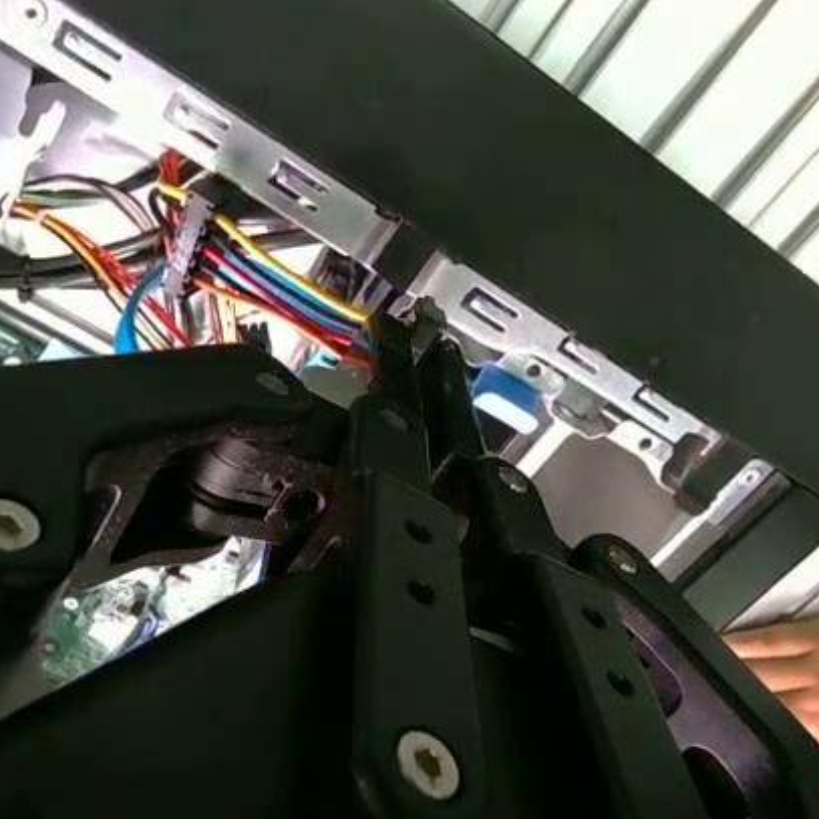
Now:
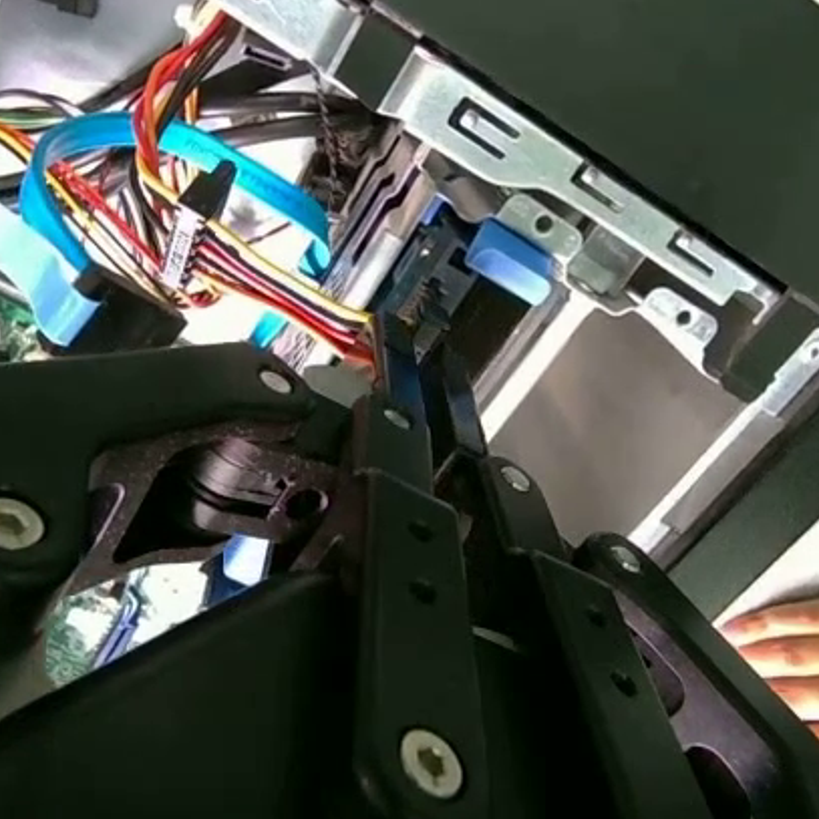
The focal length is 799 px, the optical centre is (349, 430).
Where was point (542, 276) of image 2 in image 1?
[530, 412]
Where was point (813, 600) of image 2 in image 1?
[770, 627]
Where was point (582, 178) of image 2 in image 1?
[566, 347]
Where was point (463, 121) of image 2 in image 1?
[473, 304]
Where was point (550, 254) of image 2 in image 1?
[538, 393]
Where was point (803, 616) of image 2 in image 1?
[759, 641]
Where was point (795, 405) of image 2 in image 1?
[734, 517]
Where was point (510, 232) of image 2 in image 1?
[506, 375]
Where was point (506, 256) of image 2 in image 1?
[502, 397]
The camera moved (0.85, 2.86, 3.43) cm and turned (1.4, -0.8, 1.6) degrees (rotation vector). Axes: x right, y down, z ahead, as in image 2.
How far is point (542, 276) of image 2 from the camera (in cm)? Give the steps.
Match in image 1: (530, 412)
Lens distortion: small
With the camera's turn undone = (530, 412) rotated by (-1.4, 0.8, -1.6) degrees = (541, 426)
Shift in y = 426 - 276 = 150 px
Pixels from centre = 426 - 430 = -4 px
Depth = (focal length · move down - pixels from centre · move ahead) / shift = (799 · 2.86 - (-4) · 3.43) / 150 = (2285.14 - (-13.72)) / 150 = 2298.86 / 150 = 15.3 cm
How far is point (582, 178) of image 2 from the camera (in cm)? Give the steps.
Match in image 1: (566, 347)
Lens distortion: small
With the camera's turn undone = (566, 347) rotated by (-1.4, 0.8, -1.6) degrees = (575, 360)
Shift in y = 360 - 178 = 182 px
Pixels from centre = 360 - 430 = -70 px
Depth = (focal length · move down - pixels from centre · move ahead) / shift = (799 · 2.86 - (-70) · 3.43) / 182 = (2285.14 - (-240.1)) / 182 = 2525.24 / 182 = 13.9 cm
